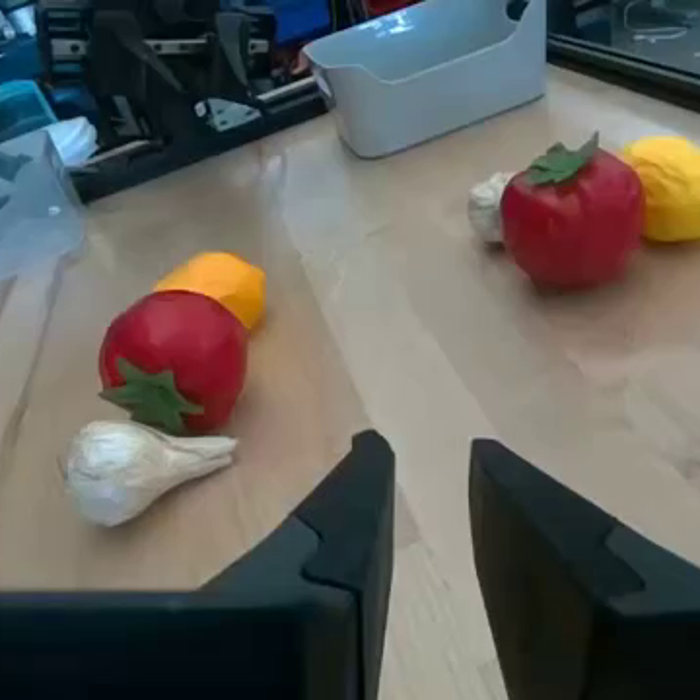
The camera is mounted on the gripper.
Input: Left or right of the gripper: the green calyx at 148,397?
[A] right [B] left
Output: [B]
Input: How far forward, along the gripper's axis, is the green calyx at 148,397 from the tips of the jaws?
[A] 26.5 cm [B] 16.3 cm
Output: [B]
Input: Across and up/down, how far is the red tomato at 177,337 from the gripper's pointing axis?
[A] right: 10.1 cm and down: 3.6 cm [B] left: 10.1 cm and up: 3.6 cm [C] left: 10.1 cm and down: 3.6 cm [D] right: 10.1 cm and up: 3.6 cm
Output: [C]
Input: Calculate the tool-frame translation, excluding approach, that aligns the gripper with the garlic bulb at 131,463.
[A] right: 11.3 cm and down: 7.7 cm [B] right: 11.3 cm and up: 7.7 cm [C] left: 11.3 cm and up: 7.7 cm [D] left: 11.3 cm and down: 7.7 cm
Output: [D]
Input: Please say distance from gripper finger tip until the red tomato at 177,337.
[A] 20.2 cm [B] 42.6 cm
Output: [A]
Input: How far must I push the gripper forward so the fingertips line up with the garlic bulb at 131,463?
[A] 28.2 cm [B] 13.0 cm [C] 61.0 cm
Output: [B]
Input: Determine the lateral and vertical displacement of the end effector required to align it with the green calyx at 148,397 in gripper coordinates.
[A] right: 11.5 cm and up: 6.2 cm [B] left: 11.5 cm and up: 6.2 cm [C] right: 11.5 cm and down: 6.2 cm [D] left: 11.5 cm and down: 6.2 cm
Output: [D]
